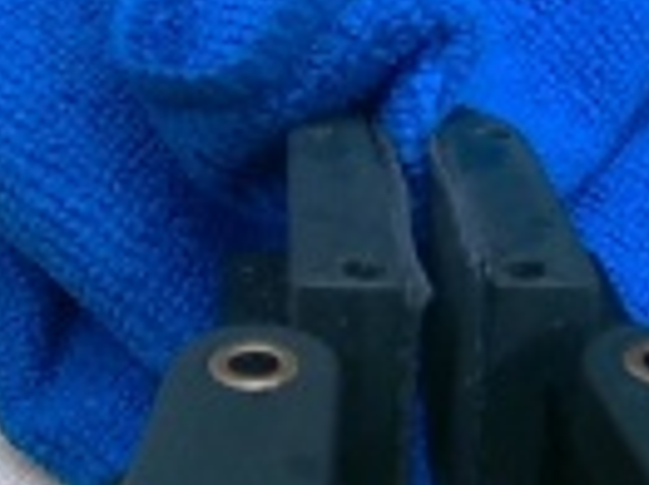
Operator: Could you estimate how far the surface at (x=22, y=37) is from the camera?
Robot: The depth is 10.7 cm.
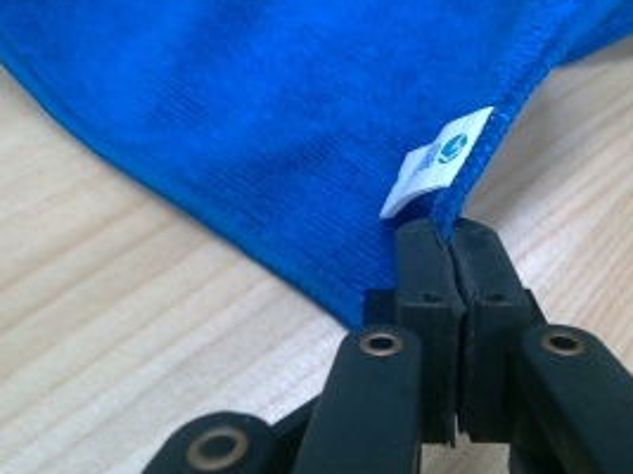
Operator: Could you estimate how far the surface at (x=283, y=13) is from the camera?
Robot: The depth is 17.5 cm.
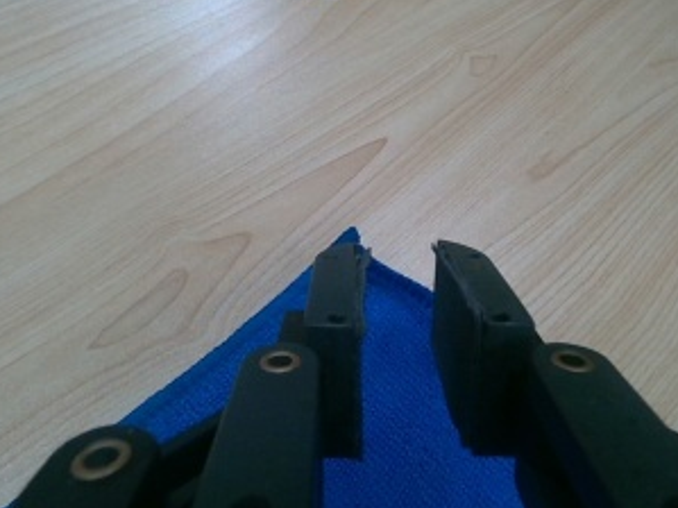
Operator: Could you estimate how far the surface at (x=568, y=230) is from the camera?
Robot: The depth is 19.4 cm.
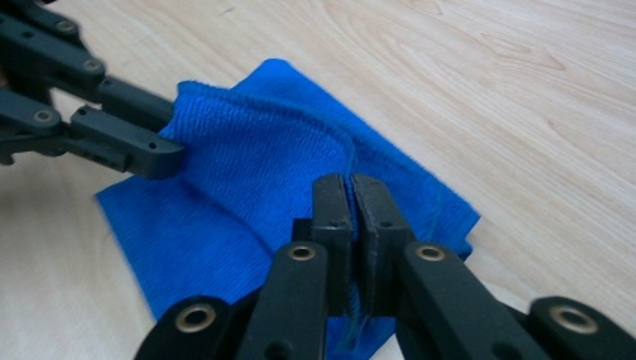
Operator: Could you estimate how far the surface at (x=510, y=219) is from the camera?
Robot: The depth is 16.3 cm.
